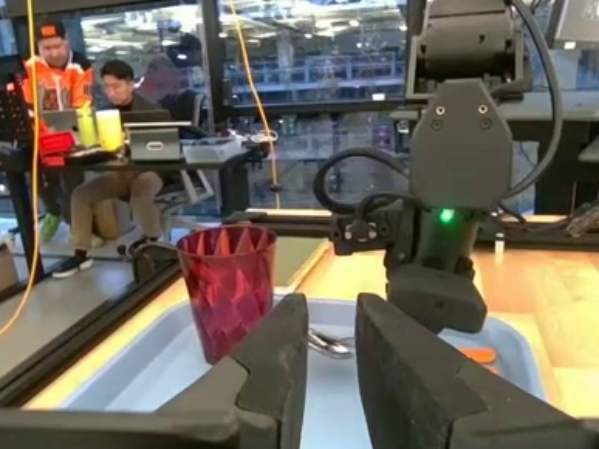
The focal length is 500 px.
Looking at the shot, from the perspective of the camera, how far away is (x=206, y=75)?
11.291ft

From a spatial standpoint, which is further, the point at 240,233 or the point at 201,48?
the point at 201,48

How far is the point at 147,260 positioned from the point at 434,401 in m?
0.667

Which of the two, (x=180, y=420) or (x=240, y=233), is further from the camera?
(x=240, y=233)

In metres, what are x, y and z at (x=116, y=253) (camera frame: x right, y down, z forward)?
(-1.161, 0.182, 3.130)

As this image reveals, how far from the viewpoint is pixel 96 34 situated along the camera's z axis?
3510 millimetres

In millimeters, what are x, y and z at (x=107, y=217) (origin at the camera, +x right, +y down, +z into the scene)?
(-1146, -41, 2940)

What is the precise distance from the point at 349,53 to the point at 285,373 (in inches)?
139.03

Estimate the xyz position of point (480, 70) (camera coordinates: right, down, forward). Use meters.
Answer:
(0.125, -0.107, 0.351)

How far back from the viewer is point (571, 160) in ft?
3.734

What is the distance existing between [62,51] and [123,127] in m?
0.690

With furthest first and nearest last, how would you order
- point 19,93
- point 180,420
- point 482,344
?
point 19,93 → point 482,344 → point 180,420

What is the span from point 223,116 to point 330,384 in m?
3.291

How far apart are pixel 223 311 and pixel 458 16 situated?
0.299 meters

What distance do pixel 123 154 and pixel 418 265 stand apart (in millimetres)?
2165

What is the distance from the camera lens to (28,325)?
2.516 metres

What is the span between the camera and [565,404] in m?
0.394

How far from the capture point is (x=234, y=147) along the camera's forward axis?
2.380 meters

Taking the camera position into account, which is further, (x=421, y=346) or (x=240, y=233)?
(x=240, y=233)

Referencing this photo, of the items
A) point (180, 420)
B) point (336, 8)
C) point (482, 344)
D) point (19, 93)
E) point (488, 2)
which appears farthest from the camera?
point (336, 8)

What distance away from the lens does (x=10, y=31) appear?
319.1 cm

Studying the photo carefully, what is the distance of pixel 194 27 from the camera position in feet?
11.255

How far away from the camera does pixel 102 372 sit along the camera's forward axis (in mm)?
402
